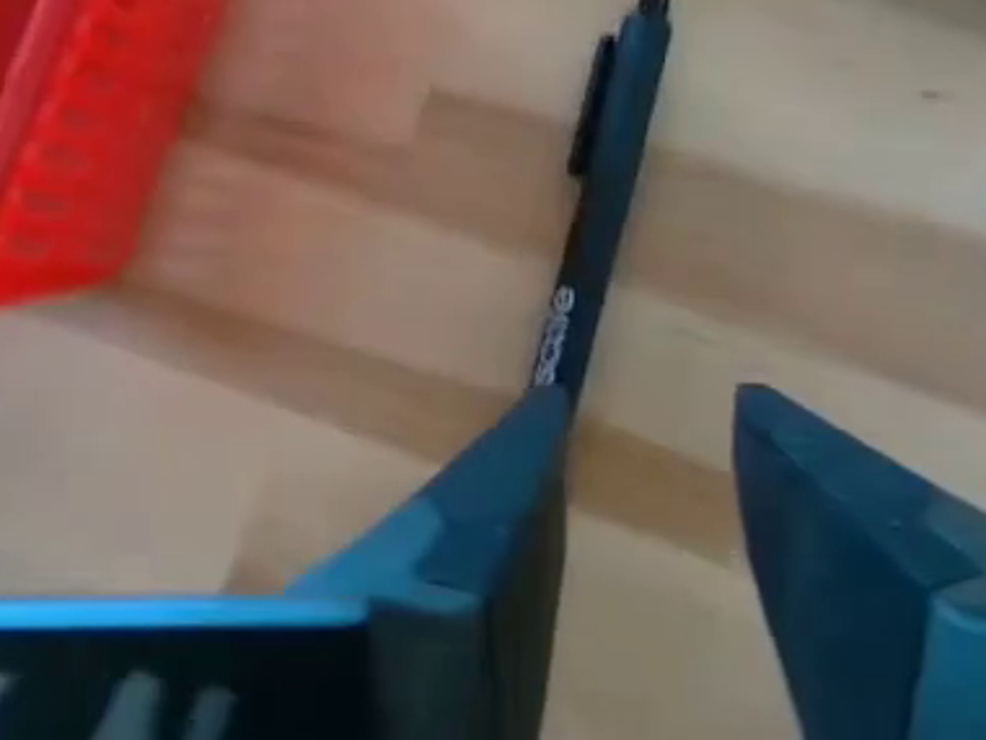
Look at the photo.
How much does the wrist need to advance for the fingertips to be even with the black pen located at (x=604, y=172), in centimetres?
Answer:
about 6.4 cm
